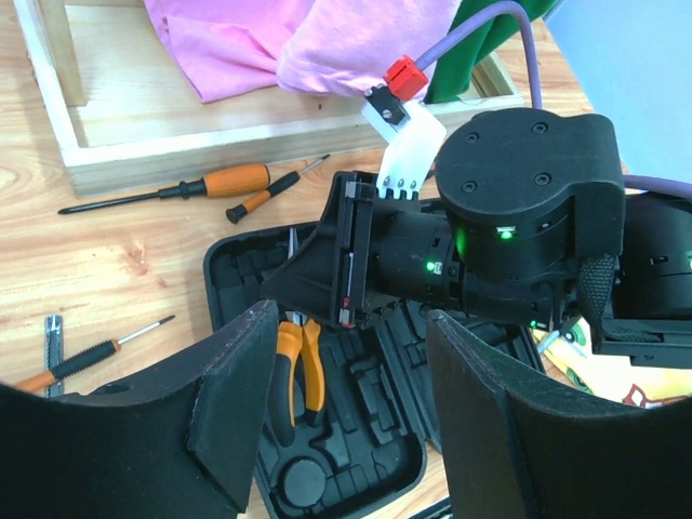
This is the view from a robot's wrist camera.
**Depth estimate for the case near (357, 477), please.**
35.6 cm

**Compute the depth of the table near (135, 254) in camera coordinates.**
36.9 cm

**Say which is more distant from the camera: the point at (403, 267) or the point at (657, 69).**
the point at (657, 69)

**Seen from the camera, which is farther off, the point at (314, 294) or the point at (283, 23)?**
the point at (283, 23)

**Compute the depth of the point at (108, 97) in camera coordinates.**
41.0 cm

**If I drew a straight line from the case near (357, 477) to the table near (135, 254), how long would it be?**
27.2 cm

**Say whether the point at (407, 104) is located less than 13 cm from the camera that shot this.**
nope

**What depth would a depth sensor at the camera report for the point at (305, 490)?**
33.2 cm

